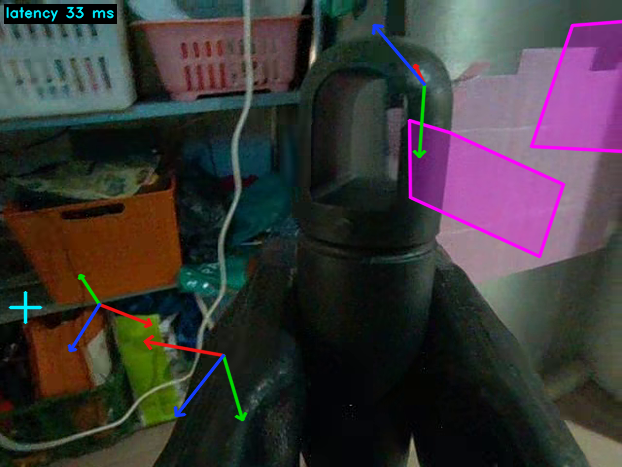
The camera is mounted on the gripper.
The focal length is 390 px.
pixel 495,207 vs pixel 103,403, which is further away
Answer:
pixel 103,403
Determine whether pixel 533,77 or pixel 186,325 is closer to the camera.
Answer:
pixel 533,77
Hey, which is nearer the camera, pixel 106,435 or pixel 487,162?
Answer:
pixel 487,162
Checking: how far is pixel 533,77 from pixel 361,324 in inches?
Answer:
29 inches
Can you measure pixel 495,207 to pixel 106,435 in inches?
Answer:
40 inches
